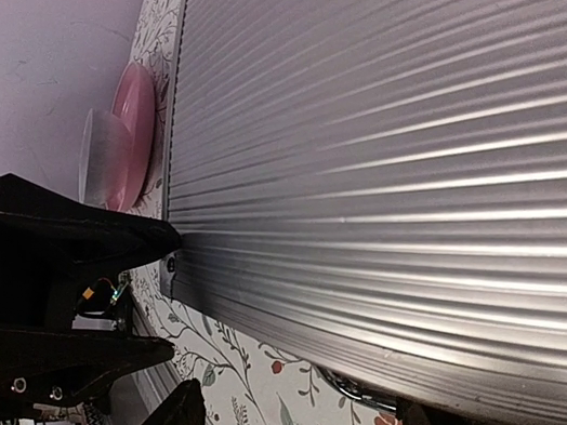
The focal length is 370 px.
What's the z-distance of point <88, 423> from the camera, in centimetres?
68.7cm
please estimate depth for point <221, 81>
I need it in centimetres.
11.4cm
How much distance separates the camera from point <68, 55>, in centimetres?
56.8cm
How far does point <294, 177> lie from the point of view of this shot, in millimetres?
83mm
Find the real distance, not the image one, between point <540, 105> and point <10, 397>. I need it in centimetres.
17.4cm
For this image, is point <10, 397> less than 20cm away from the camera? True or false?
True
